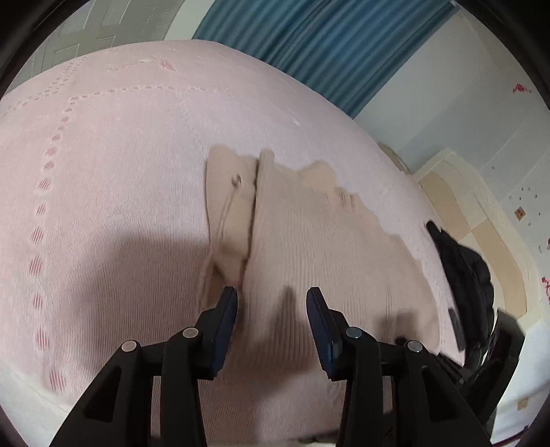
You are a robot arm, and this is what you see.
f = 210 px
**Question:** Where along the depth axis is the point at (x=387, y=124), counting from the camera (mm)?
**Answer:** 1915

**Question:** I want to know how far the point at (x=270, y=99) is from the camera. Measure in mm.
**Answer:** 526

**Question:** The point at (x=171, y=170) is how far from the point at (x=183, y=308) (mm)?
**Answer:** 142

